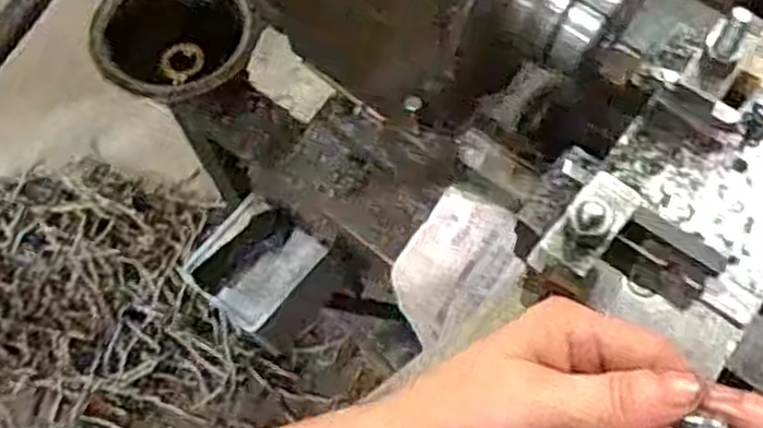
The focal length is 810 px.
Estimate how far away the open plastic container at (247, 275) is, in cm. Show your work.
Opposite edges: (289, 218), (217, 310)
True span: about 9.9 cm
Apparent span = sqrt((289 - 217)^2 + (310 - 218)^2) = 117 px
Distance = focal length * true span / apparent span = 810 * 9.9 / 117 = 68.5 cm
